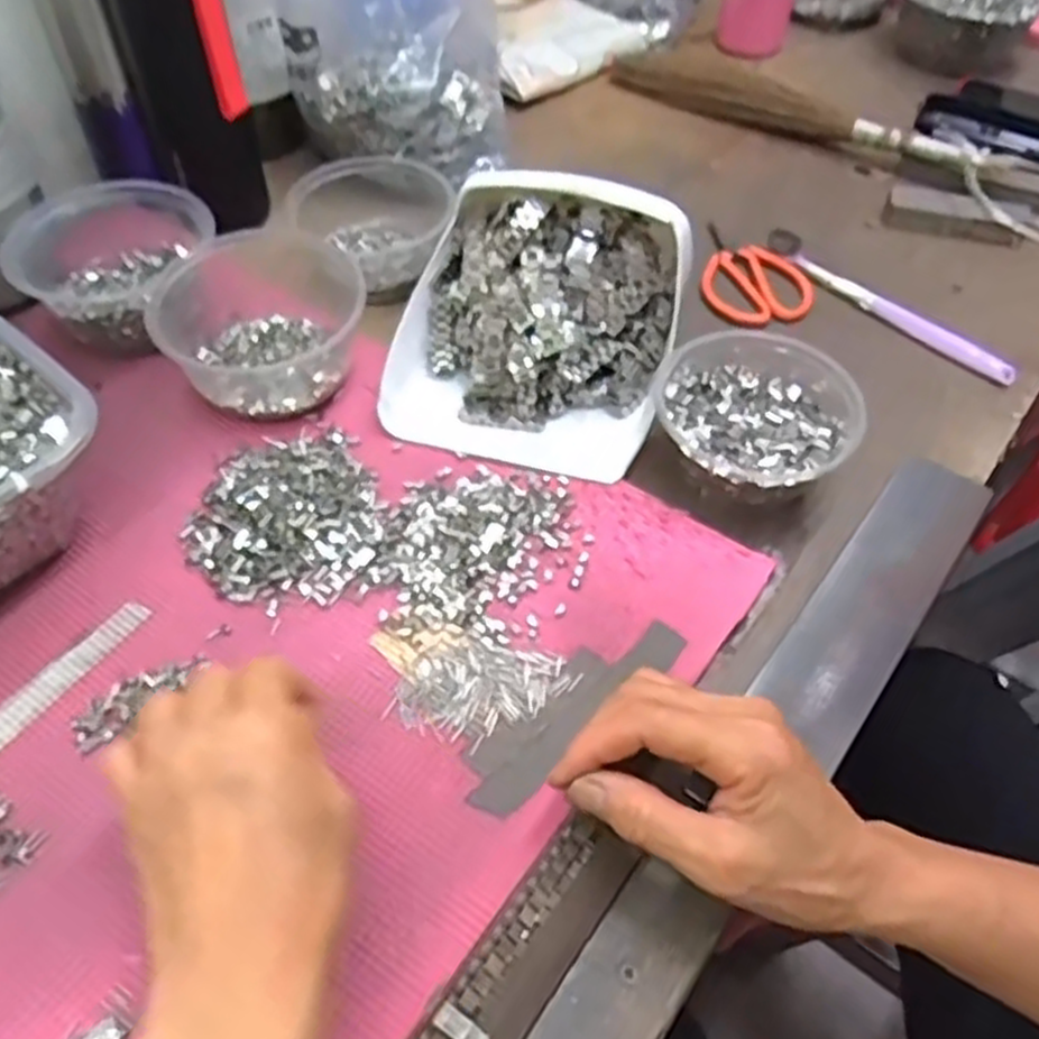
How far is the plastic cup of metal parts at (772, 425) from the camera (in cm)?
46.9
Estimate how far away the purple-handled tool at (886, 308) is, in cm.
57.1
